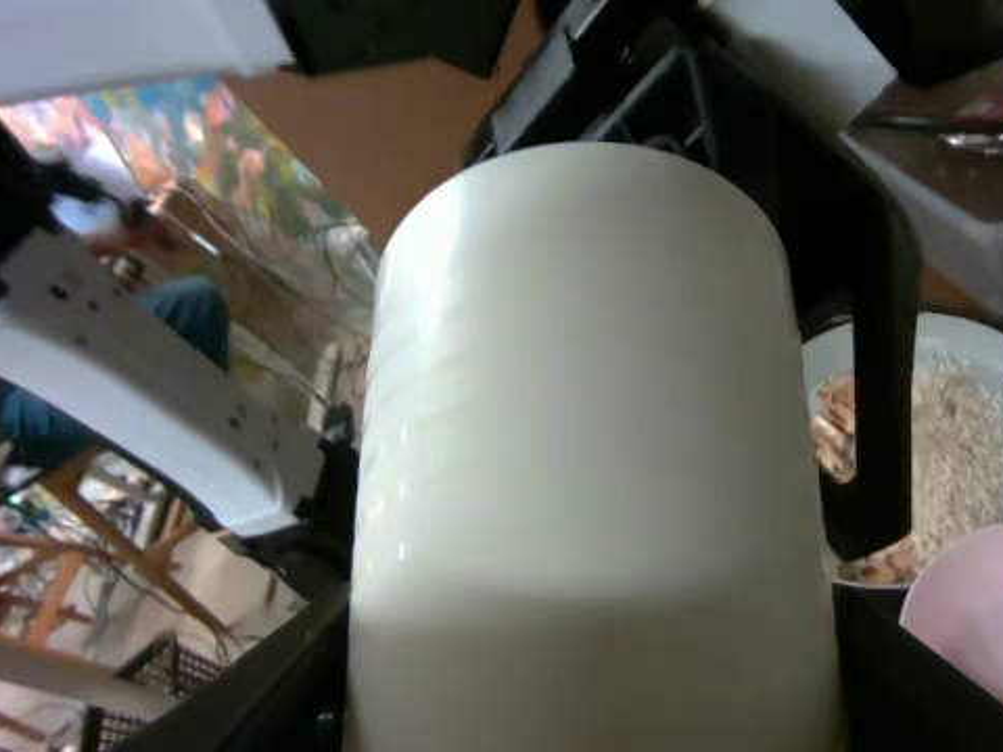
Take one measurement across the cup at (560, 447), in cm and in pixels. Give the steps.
Real size: about 5.9 cm
Endpoints: (362, 447), (809, 447)
Size in the image = 809 - 362 = 447 px
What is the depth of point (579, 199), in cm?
8.8
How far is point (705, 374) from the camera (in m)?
0.082
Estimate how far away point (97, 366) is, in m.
0.325
